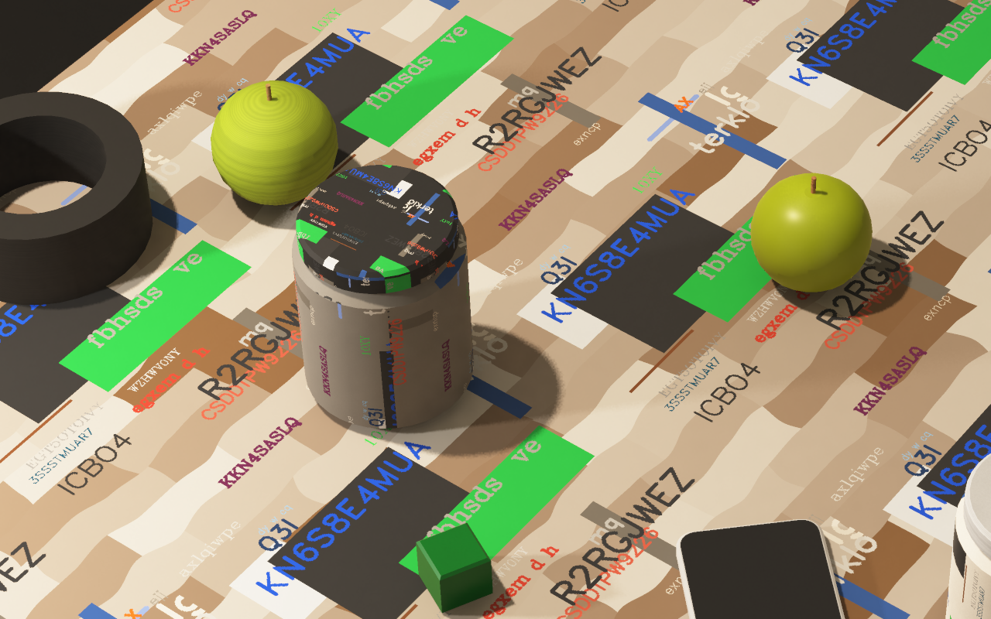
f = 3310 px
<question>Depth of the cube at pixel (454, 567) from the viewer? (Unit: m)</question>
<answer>1.57 meters</answer>
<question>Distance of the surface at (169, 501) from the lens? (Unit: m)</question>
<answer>1.64 meters</answer>
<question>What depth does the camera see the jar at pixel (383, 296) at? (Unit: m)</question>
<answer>1.60 meters</answer>
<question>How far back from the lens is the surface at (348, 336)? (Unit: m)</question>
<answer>1.62 meters</answer>
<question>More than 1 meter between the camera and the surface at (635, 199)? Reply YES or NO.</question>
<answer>YES</answer>
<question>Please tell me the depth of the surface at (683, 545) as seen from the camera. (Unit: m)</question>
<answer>1.60 meters</answer>
